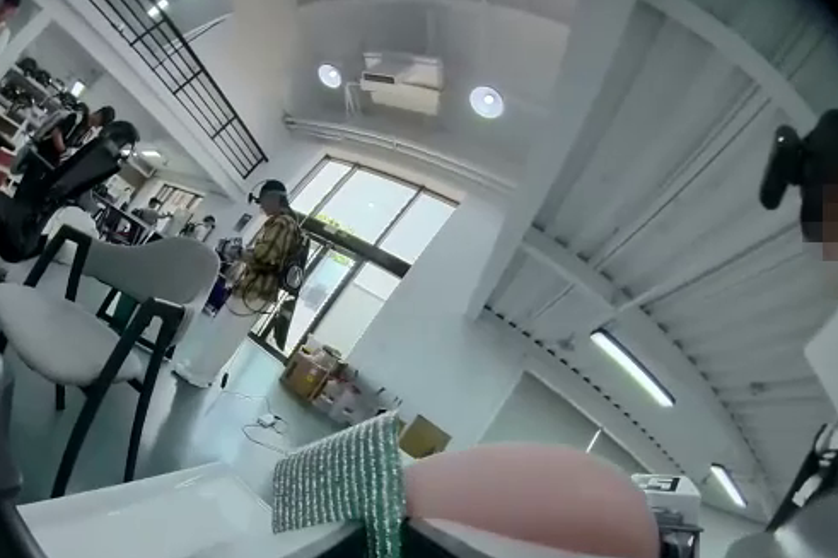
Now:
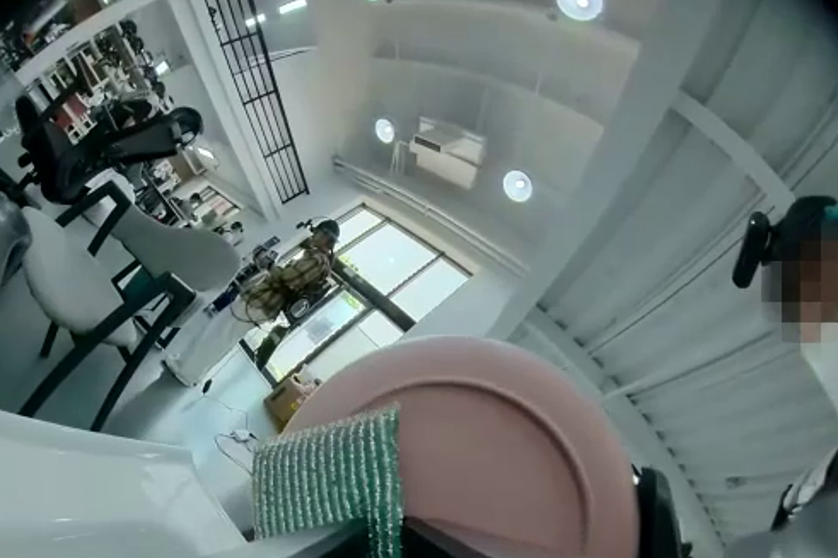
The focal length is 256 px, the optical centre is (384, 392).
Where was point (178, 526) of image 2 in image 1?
[235, 535]
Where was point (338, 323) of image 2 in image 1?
[332, 284]
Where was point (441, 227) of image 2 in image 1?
[414, 160]
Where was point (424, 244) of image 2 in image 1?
[401, 182]
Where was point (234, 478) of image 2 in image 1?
[267, 462]
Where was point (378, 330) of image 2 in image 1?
[374, 281]
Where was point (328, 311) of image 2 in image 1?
[319, 274]
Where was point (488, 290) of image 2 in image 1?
[479, 218]
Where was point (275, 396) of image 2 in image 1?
[289, 373]
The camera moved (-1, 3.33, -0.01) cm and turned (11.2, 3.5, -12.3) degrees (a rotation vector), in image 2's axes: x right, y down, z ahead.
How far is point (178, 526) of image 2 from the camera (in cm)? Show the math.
In image 1: (235, 535)
Lens distortion: too large to triangulate
Depth by eye ≈ 23.2 cm
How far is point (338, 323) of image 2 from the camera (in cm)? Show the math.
In image 1: (332, 284)
Lens distortion: small
Corrected for the turn = (332, 284) rotated by (-11.2, -3.5, 12.3) degrees = (337, 328)
Shift in y = 328 − 323 = 5 px, too small to triangulate
Depth by eye ≈ 454.2 cm
